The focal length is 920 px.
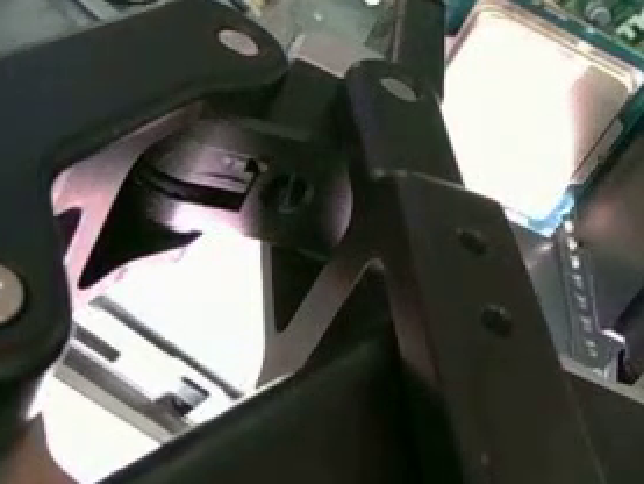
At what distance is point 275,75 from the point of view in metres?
0.107

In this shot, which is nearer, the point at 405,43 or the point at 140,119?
the point at 140,119

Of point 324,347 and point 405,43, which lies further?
point 405,43

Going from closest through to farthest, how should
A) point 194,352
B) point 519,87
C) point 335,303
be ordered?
point 335,303 < point 519,87 < point 194,352

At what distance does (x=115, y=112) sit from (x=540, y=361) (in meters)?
0.046

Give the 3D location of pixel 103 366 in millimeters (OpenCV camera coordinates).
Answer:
(-62, 35, 281)

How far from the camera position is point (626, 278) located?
130 millimetres

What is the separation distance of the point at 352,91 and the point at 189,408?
198 mm

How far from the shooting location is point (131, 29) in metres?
0.101

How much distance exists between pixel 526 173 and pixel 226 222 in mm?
60

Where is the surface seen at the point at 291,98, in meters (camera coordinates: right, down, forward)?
(-0.003, -0.017, 0.113)

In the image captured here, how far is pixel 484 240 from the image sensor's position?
0.089 m

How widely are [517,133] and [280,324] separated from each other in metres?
0.057

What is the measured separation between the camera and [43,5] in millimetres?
383

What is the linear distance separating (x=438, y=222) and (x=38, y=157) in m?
0.036

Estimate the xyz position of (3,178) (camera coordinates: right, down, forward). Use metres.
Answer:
(-0.026, -0.005, 0.079)

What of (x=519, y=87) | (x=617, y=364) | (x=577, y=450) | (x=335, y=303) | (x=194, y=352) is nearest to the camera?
(x=577, y=450)

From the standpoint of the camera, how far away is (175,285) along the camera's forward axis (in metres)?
0.273

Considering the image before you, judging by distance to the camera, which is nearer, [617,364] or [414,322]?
[414,322]

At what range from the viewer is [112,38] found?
0.323 feet

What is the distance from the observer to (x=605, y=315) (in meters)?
0.132

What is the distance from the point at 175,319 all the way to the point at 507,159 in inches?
6.04

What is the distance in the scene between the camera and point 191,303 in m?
0.277
